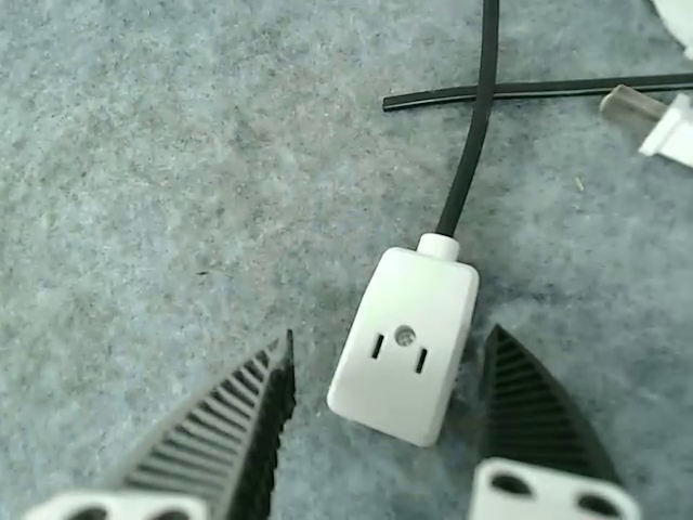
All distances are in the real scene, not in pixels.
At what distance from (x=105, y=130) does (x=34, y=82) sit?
0.149ft

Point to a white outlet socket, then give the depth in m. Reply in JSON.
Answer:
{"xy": [406, 341], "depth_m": 0.127}

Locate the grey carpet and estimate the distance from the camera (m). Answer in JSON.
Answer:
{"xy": [164, 163], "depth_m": 0.179}

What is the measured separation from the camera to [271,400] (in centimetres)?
9.9

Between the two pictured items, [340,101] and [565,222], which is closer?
[565,222]

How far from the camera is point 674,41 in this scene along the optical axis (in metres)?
0.154

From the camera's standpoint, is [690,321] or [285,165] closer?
[690,321]

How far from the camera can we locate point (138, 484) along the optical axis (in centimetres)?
7.8

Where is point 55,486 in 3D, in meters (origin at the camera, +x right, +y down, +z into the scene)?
(-0.093, 0.073, 0.158)

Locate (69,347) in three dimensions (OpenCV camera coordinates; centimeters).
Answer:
(-9.4, 3.0, 16.9)

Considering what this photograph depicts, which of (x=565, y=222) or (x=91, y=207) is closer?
(x=565, y=222)

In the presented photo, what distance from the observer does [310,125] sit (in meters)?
0.172

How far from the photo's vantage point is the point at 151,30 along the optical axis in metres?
0.196

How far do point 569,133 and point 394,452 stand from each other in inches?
4.35

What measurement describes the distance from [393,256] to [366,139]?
0.052 m

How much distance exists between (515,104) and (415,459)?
114mm

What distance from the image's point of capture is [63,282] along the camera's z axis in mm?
175

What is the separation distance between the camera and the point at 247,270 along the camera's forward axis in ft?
0.533

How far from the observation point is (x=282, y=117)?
0.573ft
